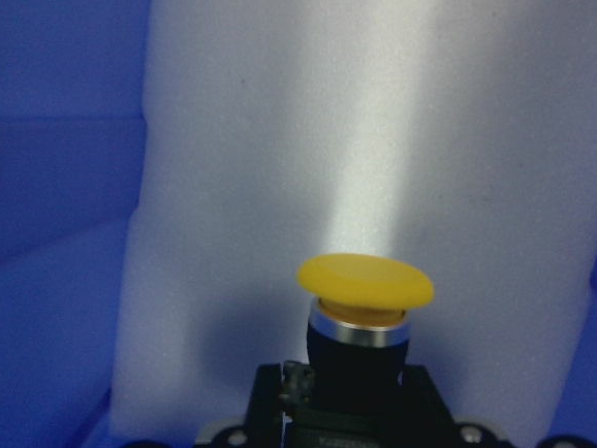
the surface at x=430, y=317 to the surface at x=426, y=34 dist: 10.3 cm
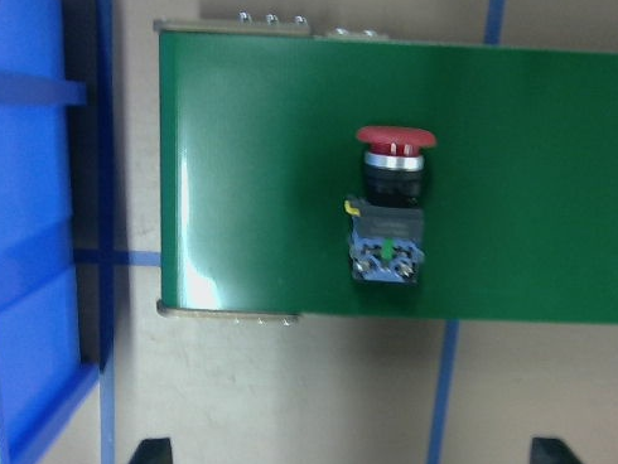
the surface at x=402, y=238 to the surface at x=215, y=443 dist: 22.6 cm
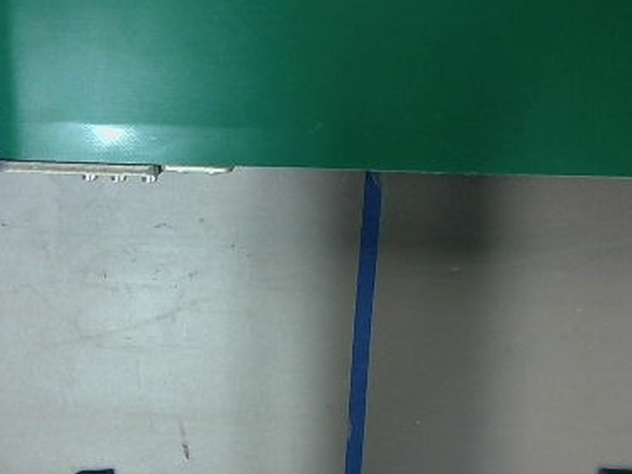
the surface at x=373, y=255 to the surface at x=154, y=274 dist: 12.7 cm
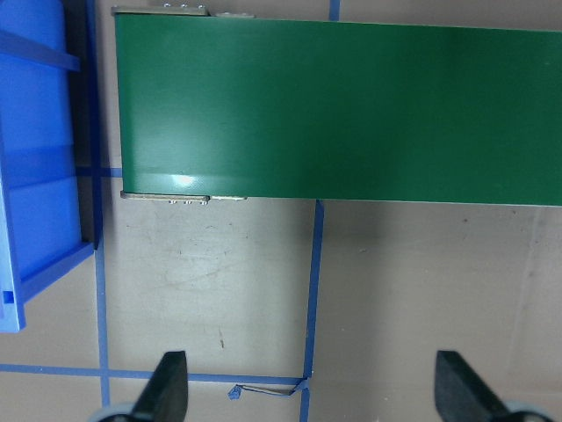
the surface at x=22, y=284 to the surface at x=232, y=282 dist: 20.4 cm
